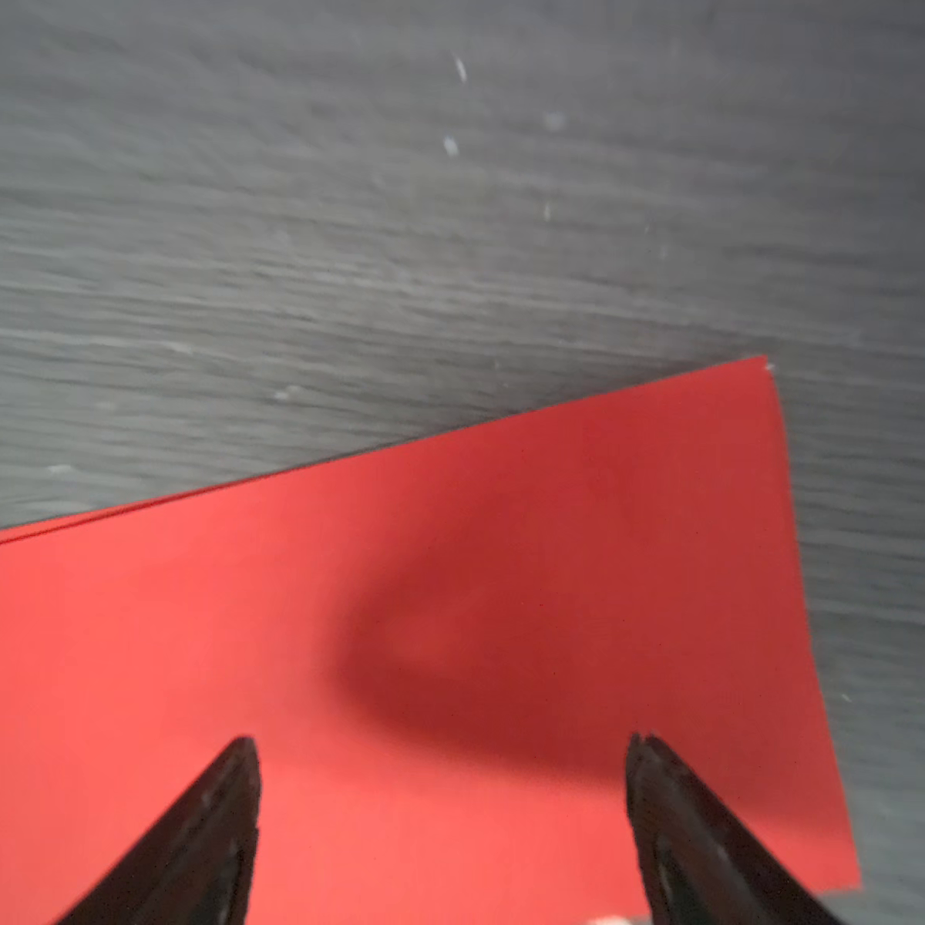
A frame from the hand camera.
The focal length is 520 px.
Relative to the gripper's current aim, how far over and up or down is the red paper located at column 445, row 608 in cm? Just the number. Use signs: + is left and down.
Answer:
[0.4, -1.0]
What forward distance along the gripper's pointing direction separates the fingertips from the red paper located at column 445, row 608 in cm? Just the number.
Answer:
2.7
